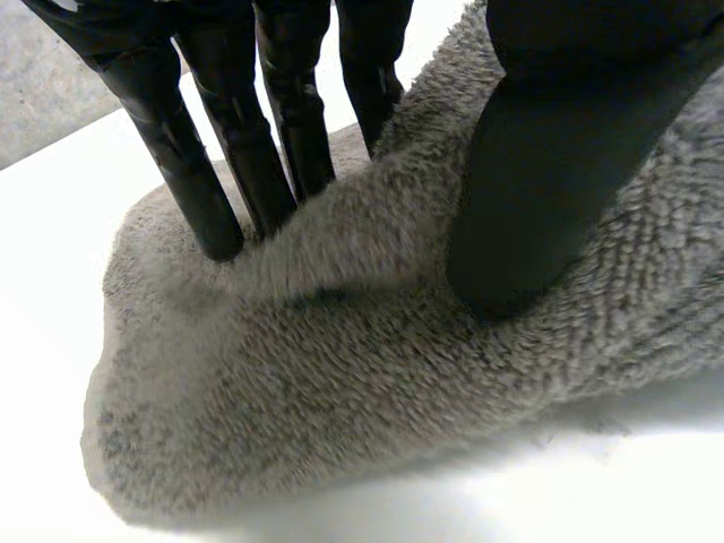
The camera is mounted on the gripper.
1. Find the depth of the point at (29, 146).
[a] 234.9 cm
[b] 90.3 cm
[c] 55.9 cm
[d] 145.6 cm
c
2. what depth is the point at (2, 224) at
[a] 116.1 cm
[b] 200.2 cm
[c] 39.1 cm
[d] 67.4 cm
c
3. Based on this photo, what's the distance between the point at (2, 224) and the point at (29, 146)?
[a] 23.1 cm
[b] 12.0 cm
a
